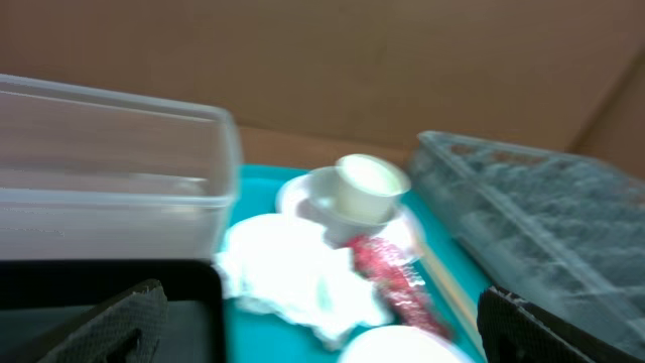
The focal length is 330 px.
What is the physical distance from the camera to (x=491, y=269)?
1.283 ft

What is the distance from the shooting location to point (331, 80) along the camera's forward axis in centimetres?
60.4

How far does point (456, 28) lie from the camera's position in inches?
24.04

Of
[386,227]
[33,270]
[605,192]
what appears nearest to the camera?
[33,270]

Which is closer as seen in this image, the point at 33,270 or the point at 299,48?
the point at 33,270

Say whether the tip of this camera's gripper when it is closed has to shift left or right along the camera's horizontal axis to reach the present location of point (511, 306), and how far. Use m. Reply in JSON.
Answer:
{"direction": "right", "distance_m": 0.047}

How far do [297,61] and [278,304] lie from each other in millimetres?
430

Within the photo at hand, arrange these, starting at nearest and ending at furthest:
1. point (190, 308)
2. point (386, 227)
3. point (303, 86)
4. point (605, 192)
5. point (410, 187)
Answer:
point (190, 308), point (386, 227), point (410, 187), point (303, 86), point (605, 192)

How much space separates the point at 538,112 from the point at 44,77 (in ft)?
3.233

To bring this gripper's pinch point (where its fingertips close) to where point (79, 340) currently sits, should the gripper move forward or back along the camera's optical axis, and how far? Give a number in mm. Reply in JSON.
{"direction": "back", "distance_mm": 33}

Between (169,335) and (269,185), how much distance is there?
243 millimetres

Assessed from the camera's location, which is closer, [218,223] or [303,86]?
[218,223]

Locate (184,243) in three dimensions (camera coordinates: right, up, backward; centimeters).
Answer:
(-11.2, -4.9, -26.4)

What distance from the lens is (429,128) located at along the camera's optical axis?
72.2cm

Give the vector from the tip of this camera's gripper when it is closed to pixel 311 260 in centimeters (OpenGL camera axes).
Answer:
(-0.9, -3.5, -19.3)

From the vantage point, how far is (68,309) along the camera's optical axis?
0.795 ft

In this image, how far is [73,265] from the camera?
9.12 inches

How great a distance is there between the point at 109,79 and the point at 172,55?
10.7cm

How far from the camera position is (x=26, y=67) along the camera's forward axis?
48.4cm

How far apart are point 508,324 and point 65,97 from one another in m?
0.417

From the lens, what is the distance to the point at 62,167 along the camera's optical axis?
0.366 m

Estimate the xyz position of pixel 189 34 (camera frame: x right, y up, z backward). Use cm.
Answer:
(-20.9, 23.1, -50.8)

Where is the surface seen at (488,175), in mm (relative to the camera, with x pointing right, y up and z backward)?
(316, 13, -625)

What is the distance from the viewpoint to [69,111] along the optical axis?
33.8 cm

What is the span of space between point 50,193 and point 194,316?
0.137 m

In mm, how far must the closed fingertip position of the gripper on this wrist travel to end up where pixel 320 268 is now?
192

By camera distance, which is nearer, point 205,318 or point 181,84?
point 205,318
